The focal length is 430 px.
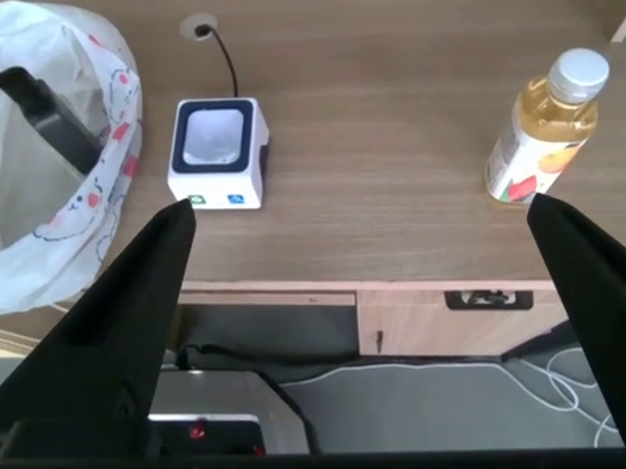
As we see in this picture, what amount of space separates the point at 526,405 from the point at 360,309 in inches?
27.40

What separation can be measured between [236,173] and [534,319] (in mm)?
519

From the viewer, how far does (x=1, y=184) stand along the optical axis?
535 millimetres

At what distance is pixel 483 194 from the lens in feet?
1.58

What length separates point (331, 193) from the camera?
1.641 feet

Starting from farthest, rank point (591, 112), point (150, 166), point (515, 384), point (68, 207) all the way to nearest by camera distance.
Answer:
point (515, 384), point (150, 166), point (68, 207), point (591, 112)

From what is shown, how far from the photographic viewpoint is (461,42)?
0.58m

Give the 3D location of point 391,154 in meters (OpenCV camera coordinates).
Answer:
(0.096, -0.097, 0.515)

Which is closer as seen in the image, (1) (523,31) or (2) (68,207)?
(2) (68,207)

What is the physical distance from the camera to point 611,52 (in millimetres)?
550

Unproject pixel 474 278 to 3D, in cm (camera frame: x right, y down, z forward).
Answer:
(16.9, 4.6, 44.2)

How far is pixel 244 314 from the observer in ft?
3.94

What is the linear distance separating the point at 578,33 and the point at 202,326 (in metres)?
1.06

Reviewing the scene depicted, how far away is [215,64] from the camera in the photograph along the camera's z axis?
2.000ft

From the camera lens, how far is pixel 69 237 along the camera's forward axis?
43.9cm

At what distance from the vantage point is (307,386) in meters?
1.11

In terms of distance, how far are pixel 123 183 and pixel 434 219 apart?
1.173ft

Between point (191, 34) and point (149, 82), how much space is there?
0.10 m

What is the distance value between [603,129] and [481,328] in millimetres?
376

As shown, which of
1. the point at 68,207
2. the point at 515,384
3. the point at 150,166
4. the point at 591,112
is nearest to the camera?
the point at 591,112

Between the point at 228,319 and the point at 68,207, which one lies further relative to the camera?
the point at 228,319

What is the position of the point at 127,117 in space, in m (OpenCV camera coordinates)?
(-0.213, -0.134, 0.496)

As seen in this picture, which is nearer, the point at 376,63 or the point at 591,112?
the point at 591,112
